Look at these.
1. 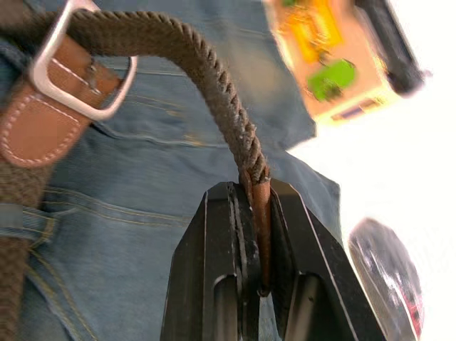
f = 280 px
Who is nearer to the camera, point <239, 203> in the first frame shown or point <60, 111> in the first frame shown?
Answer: point <239, 203> in the first frame shown
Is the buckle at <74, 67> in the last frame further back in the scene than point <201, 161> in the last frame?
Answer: no
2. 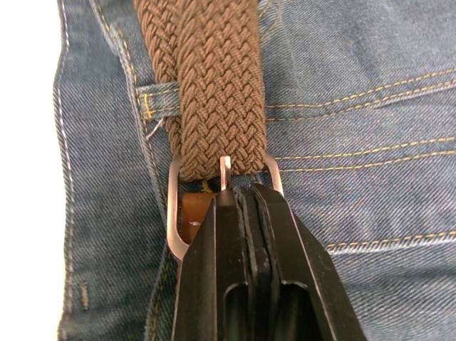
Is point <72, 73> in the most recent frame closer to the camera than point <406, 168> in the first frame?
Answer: yes
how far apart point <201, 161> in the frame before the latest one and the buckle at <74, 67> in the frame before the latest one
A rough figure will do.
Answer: approximately 6 inches
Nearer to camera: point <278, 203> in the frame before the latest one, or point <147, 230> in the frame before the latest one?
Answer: point <278, 203> in the frame before the latest one
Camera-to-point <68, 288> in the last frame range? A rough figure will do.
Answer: approximately 4 inches
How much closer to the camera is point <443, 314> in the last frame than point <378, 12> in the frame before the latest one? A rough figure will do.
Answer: 13 inches
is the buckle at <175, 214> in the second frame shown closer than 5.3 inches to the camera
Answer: yes
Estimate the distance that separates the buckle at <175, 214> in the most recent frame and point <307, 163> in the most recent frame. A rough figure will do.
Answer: approximately 2 inches
